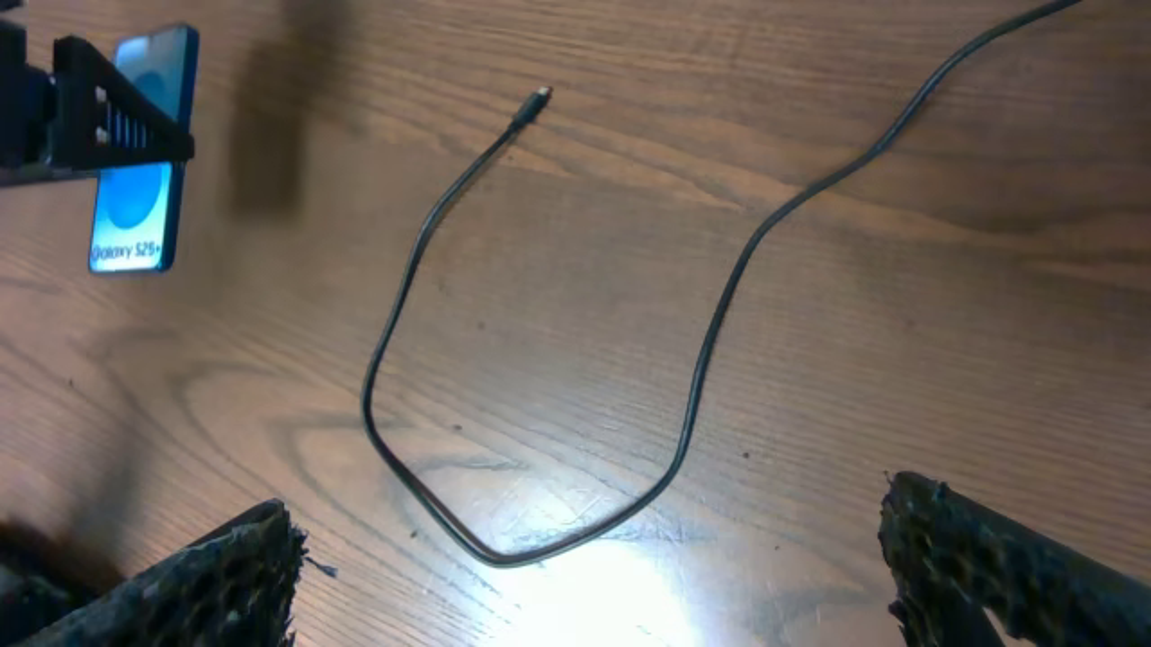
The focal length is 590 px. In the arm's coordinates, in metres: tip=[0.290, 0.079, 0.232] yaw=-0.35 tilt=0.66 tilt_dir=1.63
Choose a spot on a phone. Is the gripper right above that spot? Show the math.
Phone: pixel (139, 198)
Going straight down, the gripper lands at: (700, 454)
Error right in the picture ≈ -0.320 m
Error up in the picture ≈ 0.147 m
Picture right, in the arm's axes = (cos(yaw), sin(yaw)) = (cos(-0.35), sin(-0.35)) = (0.939, -0.343)
Picture up, in the arm's axes = (-sin(yaw), cos(yaw)) = (0.343, 0.939)
Move = error right × picture right + error up × picture up = -0.320 × (0.939, -0.343) + 0.147 × (0.343, 0.939) = (-0.250, 0.248) m
New position = tip + move = (0.290, 0.079) + (-0.250, 0.248) = (0.040, 0.327) m
Distance to move = √((-0.250)² + 0.248²) = 0.352 m
Lined up (within 0.02 m)? 0.352 ≥ 0.02, so no
